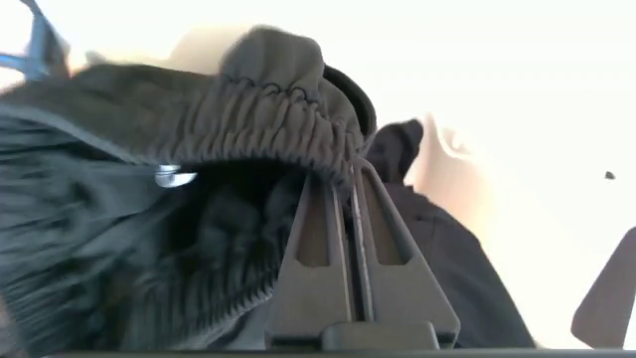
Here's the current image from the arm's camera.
The range from the camera to the spot at pixel (410, 83) is 51cm.
Looking at the spot at pixel (498, 69) and the spot at pixel (59, 117), the camera sits closer to the spot at pixel (59, 117).
Of the pair the spot at pixel (469, 96) and the spot at pixel (497, 63), the one farther out is the spot at pixel (469, 96).
The distance from the camera to the spot at pixel (45, 59) is 45cm.
The actual distance between the spot at pixel (469, 96) and the spot at pixel (497, 63) is close to 7cm.
